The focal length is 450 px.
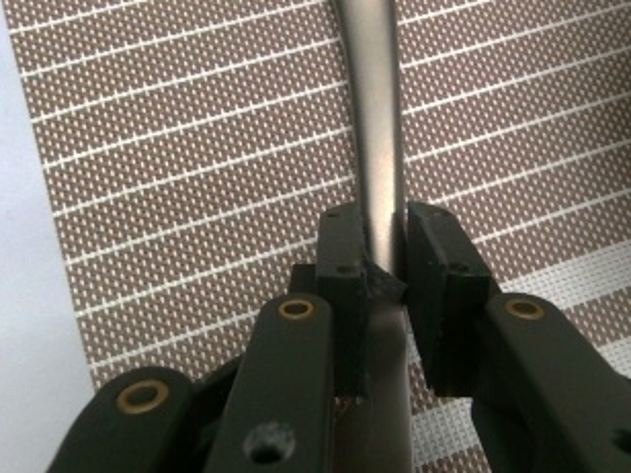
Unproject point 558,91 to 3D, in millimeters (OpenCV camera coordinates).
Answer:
(67, -40, 118)

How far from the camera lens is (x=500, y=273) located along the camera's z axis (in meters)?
0.110

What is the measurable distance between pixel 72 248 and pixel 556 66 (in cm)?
13.7

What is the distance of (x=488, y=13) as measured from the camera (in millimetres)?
123

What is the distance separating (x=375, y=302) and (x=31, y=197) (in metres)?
0.090

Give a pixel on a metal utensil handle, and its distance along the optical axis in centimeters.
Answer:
(375, 113), 10.3 centimeters

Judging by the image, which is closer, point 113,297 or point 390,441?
point 390,441

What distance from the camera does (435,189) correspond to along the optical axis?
113 mm

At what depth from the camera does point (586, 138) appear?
116 millimetres

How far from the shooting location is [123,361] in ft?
0.354

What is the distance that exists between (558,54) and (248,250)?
101 mm

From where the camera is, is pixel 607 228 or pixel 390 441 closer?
pixel 390 441

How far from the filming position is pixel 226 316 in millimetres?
110

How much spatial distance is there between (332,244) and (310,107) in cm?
4.9

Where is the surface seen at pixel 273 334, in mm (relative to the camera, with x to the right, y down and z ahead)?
(-6, 15, 66)

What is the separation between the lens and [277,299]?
2.92 inches

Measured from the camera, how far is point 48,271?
0.112 m
